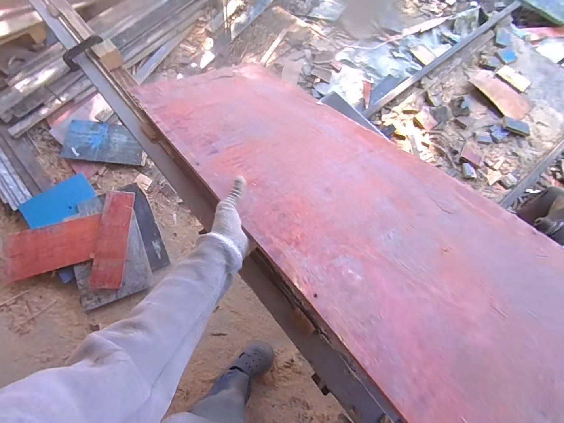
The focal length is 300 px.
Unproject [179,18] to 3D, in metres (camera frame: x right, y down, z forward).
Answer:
(-0.652, -1.227, 1.910)

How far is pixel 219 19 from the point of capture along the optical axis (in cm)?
191.1

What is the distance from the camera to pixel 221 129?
2.534 feet

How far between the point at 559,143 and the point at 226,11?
190.6 centimetres

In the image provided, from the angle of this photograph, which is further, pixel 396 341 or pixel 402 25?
pixel 402 25

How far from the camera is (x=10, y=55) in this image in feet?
5.83

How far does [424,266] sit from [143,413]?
0.43m

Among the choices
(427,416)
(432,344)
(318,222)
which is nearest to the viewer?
(427,416)

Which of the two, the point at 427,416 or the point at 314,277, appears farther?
the point at 314,277

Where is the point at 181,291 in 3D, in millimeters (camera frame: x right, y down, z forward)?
(-137, 110, 419)

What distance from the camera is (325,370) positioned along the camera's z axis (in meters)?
0.63

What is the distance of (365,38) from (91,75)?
1677 mm

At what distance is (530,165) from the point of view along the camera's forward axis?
956 millimetres

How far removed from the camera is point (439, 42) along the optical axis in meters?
1.97

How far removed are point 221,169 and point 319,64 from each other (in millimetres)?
1497

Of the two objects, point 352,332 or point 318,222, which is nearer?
point 352,332

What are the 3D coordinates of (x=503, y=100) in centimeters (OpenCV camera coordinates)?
(75.1, -37.7, 102.5)

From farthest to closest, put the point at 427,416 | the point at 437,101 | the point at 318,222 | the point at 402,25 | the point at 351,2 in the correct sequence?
the point at 351,2
the point at 402,25
the point at 437,101
the point at 318,222
the point at 427,416

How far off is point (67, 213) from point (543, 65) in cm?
211.0

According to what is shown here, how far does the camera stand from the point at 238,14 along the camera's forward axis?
6.498 feet

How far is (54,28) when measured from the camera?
952 mm

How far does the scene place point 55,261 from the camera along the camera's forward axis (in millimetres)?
1442

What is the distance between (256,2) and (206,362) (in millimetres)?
2205
